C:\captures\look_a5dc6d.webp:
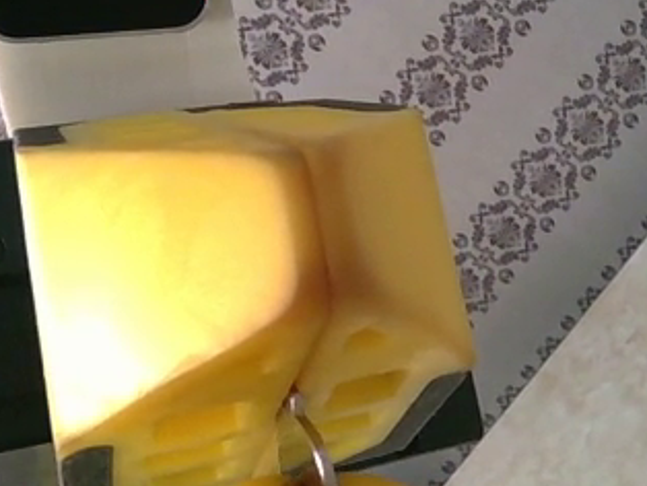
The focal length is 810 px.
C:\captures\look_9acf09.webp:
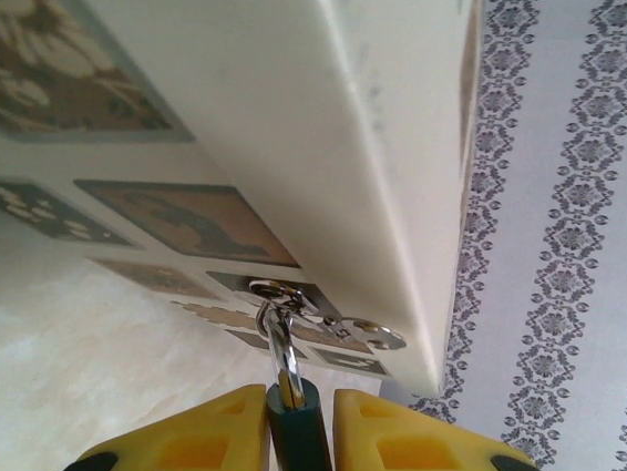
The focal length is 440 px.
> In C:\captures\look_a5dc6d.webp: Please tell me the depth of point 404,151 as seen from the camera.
roughly 8.9 centimetres
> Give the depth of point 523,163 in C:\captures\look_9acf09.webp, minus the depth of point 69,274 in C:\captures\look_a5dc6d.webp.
54.2 centimetres
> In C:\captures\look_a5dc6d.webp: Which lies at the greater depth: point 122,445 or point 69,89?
point 69,89
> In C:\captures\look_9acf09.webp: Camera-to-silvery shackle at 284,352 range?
roughly 9.1 centimetres
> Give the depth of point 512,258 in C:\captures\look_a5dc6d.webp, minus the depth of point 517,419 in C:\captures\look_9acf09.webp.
14.1 centimetres
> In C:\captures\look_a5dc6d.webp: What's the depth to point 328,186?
roughly 7.3 centimetres
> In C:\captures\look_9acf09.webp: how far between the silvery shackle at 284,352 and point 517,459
roughly 4.6 centimetres
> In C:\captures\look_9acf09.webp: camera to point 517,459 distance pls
roughly 6.3 centimetres
